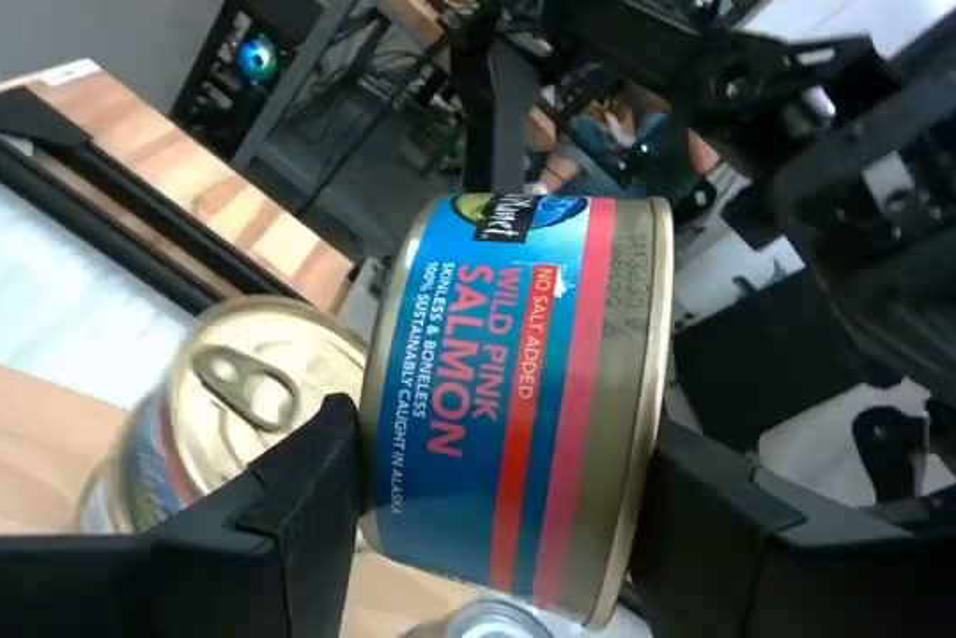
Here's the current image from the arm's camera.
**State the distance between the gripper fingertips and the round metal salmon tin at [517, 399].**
about 1.1 in

